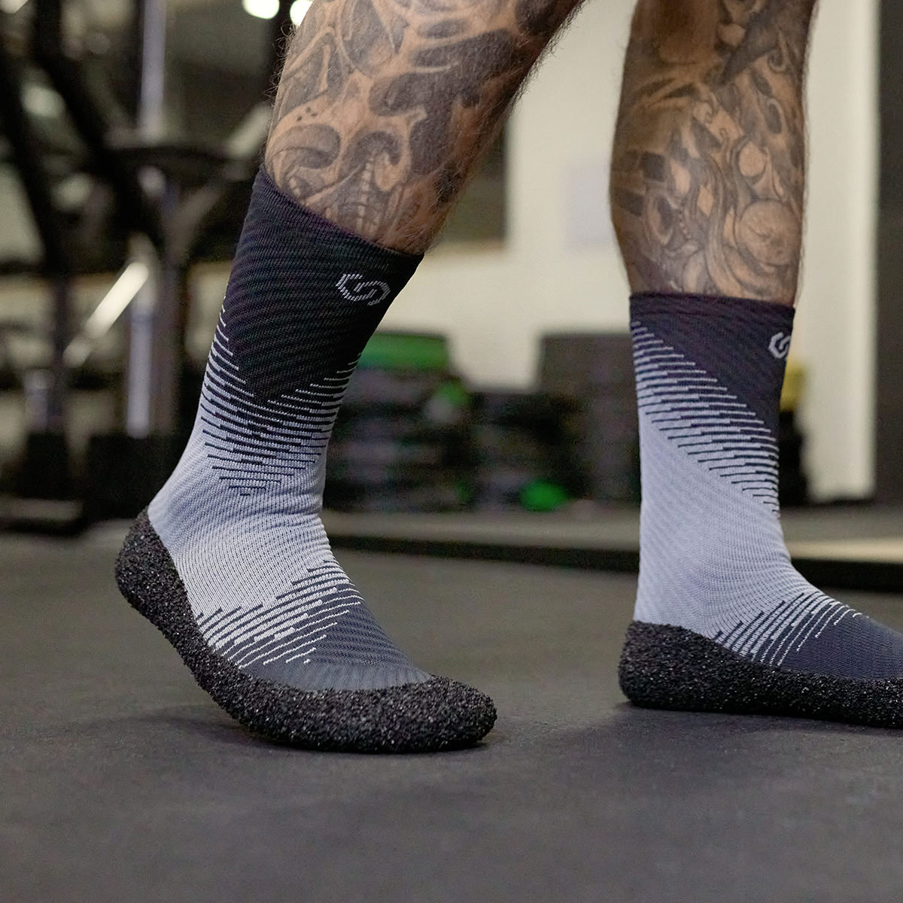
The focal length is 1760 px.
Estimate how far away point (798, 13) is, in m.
1.25
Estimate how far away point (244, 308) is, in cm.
108.6
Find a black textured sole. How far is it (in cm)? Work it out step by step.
Pixel: (286, 703)
Endpoints: (118, 584), (470, 744)
Size in the image = sqrt((470 - 118)^2 + (744 - 584)^2) = 387 px
Actual size: about 23.1 cm
Depth = focal length * actual size / size in the image = 1760 * 23.1 / 387 = 105.1 cm
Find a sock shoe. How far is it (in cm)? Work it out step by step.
Pixel: (270, 506)
Endpoints: (261, 171), (302, 745)
Size in the image = sqrt((302 - 261)^2 + (745 - 171)^2) = 575 px
Actual size: about 35.8 cm
Depth = focal length * actual size / size in the image = 1760 * 35.8 / 575 = 109.6 cm
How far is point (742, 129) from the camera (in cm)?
123.2
